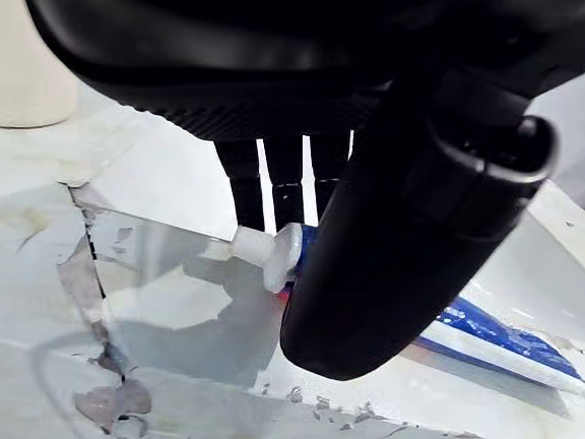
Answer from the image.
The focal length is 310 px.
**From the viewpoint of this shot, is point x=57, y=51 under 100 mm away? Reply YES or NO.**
YES

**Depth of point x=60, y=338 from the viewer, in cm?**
14.2 cm

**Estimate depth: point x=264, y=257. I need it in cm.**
12.9 cm

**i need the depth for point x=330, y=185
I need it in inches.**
5.1 in

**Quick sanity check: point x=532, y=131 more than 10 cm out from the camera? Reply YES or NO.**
NO

